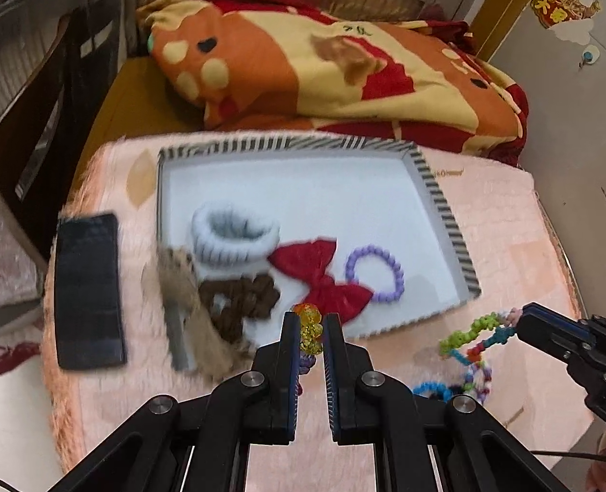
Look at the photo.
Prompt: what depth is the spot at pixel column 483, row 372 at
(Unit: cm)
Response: In this image, the depth of the spot at pixel column 483, row 372 is roughly 29.0 cm.

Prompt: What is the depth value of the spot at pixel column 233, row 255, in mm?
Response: The estimated depth of the spot at pixel column 233, row 255 from the camera is 243 mm.

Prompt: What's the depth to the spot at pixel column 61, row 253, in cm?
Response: In this image, the depth of the spot at pixel column 61, row 253 is roughly 23.1 cm.

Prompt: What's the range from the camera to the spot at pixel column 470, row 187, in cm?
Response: The z-distance from the camera to the spot at pixel column 470, row 187 is 42.7 cm.

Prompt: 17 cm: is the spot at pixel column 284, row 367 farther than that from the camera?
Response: no

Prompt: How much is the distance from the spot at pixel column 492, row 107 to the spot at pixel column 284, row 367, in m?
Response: Going straight from the spot at pixel column 492, row 107 to the spot at pixel column 284, row 367 covers 0.513 m.

